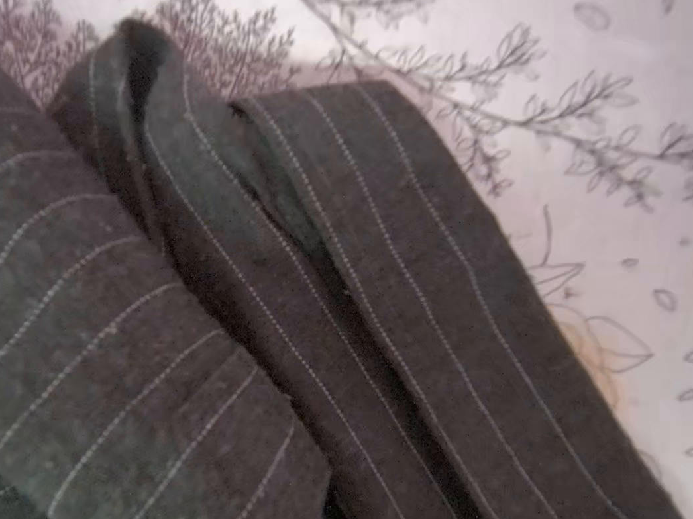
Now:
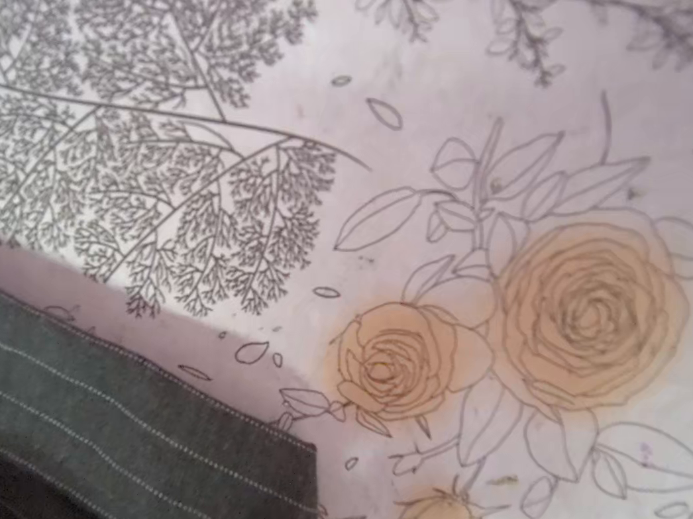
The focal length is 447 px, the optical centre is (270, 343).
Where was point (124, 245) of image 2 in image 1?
moved
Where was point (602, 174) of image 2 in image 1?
[543, 274]
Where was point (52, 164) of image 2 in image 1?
hidden
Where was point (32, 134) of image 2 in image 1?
hidden
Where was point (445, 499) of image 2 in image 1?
out of view
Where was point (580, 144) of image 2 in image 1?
[525, 247]
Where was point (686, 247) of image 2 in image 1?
[615, 344]
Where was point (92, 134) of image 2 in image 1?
hidden
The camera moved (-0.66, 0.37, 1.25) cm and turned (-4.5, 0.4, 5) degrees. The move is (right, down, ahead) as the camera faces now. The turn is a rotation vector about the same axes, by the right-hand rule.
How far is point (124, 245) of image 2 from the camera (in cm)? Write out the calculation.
In image 1: it moved, so can't triangulate
Depth by eye ≈ 10.8 cm
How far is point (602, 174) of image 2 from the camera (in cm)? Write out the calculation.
In image 1: (543, 274)
Lens distortion: small, but non-square pixels can throw off triangulation
Depth by eye ≈ 9.2 cm
